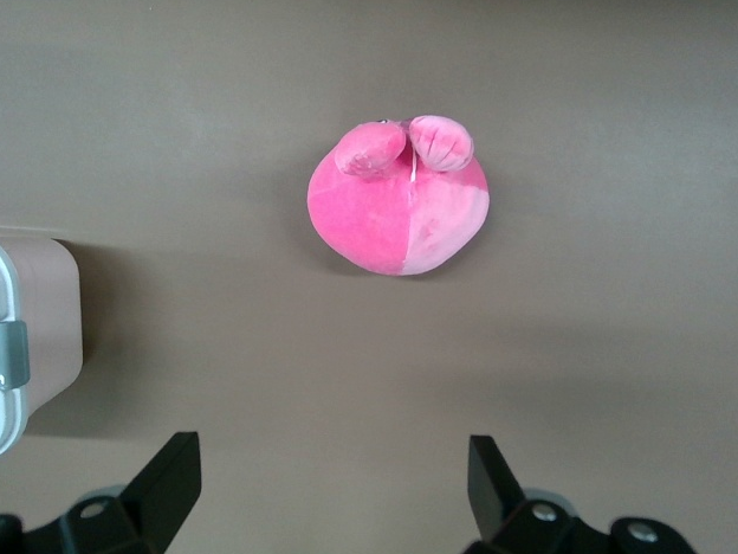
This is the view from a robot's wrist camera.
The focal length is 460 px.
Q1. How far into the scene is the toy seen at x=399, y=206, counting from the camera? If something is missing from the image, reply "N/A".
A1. About 0.40 m

